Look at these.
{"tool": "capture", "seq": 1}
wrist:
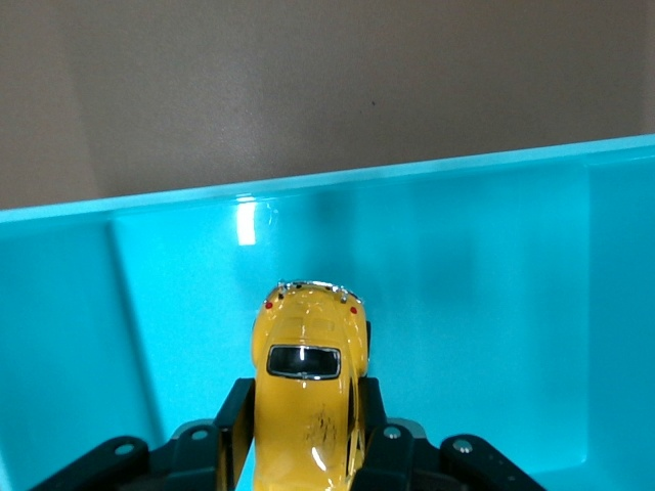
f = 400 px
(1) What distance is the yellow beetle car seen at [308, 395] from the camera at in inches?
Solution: ~5.4in
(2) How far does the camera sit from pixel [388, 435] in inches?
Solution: ~4.5in
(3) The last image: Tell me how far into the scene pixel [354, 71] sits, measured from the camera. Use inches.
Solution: ~9.0in
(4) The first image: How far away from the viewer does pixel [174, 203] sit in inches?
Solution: ~6.9in
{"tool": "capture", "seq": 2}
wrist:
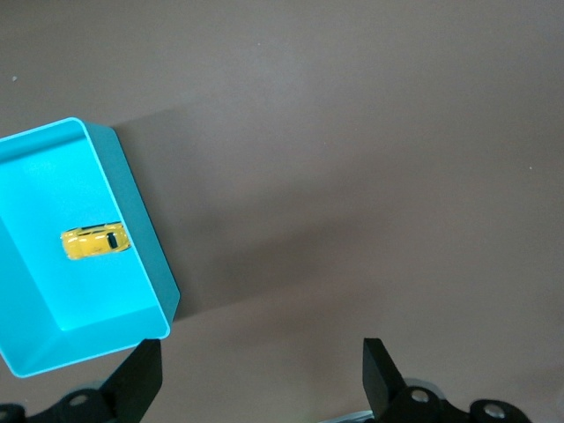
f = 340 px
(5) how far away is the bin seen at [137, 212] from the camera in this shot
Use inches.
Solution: ~19.5in
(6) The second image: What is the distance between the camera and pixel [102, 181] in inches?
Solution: ~21.0in
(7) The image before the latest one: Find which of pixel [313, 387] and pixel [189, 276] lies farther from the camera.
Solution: pixel [189, 276]
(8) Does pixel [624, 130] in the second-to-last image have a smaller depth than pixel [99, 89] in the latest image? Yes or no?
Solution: yes
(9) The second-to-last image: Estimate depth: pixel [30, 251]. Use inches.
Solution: ~6.9in
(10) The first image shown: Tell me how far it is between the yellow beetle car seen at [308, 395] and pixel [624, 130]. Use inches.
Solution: ~9.8in
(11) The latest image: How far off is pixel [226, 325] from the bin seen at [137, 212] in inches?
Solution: ~10.0in
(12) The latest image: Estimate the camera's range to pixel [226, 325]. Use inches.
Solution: ~23.8in
